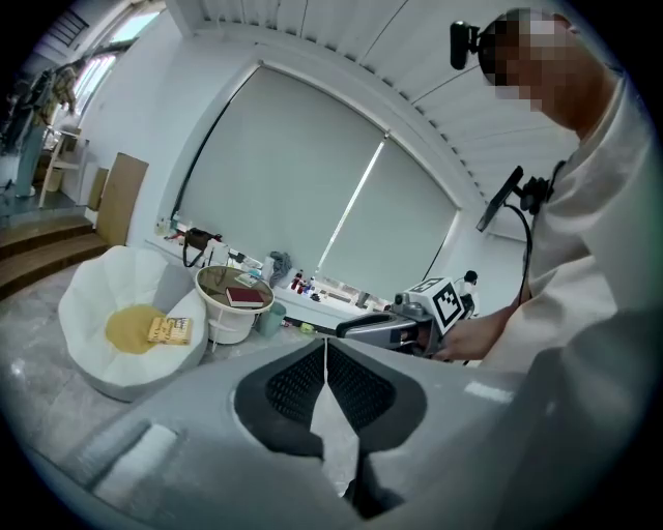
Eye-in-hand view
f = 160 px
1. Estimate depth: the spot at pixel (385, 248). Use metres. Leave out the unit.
1.946
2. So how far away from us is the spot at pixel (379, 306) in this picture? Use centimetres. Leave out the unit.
215.1
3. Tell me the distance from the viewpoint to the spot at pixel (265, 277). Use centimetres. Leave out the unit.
148.9
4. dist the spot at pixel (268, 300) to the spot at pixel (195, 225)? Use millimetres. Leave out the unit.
1194
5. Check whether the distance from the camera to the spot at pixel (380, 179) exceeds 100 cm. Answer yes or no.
yes
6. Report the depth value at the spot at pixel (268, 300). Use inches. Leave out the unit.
43.6
